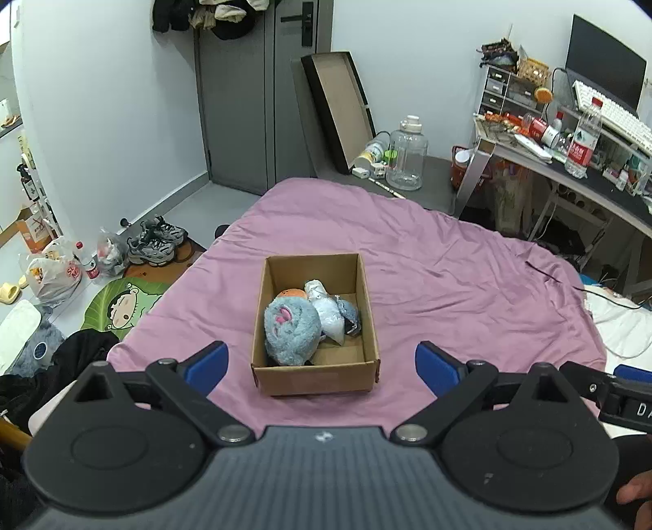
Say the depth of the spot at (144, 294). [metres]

1.083

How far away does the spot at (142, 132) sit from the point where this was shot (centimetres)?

116.5

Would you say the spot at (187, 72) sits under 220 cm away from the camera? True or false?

True

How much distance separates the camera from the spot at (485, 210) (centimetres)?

110.7

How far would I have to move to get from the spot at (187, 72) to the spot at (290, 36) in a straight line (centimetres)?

62.1

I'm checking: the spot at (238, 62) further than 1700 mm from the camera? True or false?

False

